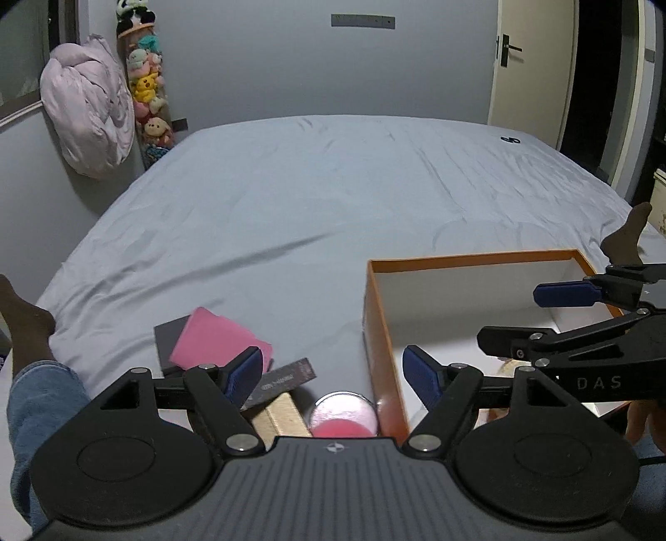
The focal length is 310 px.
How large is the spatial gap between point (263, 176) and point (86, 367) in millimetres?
445

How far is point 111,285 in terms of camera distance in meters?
0.372

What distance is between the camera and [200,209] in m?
0.477

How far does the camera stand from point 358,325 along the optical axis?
30.6cm

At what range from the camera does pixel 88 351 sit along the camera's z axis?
309mm

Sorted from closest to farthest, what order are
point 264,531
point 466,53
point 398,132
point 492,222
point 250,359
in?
point 264,531 → point 250,359 → point 492,222 → point 398,132 → point 466,53

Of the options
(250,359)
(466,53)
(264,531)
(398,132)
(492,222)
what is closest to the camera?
(264,531)

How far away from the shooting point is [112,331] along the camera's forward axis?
1.067 ft

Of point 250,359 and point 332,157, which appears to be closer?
point 250,359

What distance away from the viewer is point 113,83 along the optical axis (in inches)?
30.91

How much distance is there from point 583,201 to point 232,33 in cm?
165.7

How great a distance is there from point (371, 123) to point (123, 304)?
0.738 metres

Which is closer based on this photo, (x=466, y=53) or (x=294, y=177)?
(x=294, y=177)

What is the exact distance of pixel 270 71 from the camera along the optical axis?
143.3 centimetres

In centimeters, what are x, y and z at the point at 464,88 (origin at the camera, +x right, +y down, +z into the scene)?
(70.6, -108.3, 138.6)

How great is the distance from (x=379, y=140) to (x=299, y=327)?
54.4cm

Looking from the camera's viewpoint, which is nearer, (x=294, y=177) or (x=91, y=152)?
(x=294, y=177)

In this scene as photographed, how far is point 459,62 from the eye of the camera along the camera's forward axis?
1.290m

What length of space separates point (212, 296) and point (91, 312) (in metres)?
0.216

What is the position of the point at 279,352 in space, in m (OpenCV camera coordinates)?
(-0.055, 0.066, 0.288)

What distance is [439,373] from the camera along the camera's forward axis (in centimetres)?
10.3

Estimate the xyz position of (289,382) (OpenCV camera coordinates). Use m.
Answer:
(-0.042, 0.086, 0.256)

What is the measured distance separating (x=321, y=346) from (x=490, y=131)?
0.849 metres
